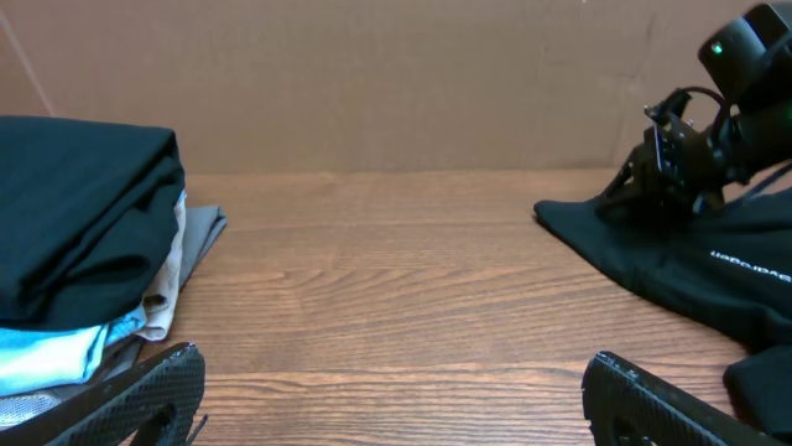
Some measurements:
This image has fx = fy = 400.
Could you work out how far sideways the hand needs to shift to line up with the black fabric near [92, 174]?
Left: 24.1 centimeters.
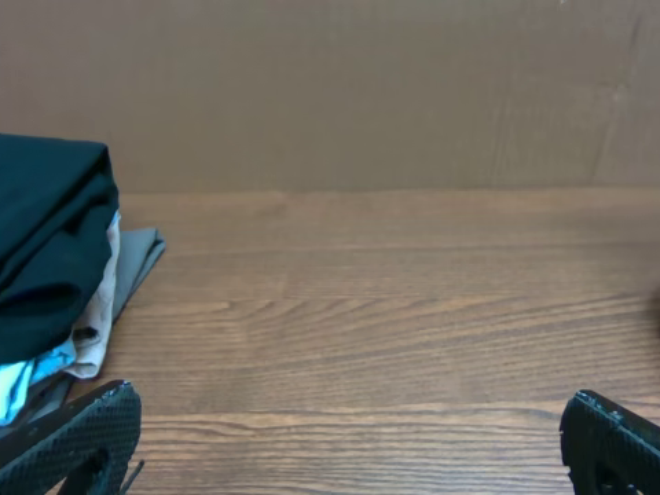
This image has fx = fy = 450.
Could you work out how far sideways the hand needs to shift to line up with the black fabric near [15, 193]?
Left: 24.0 centimeters.
